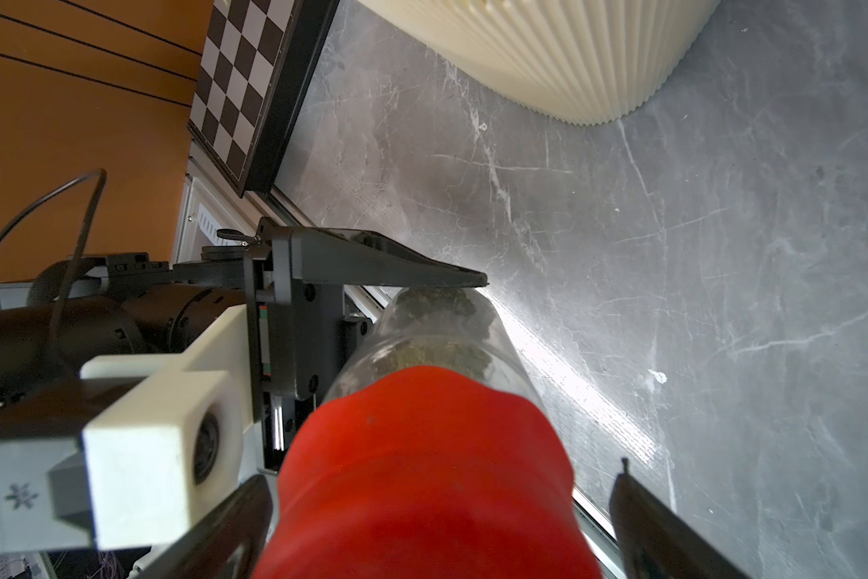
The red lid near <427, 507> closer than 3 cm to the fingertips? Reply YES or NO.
NO
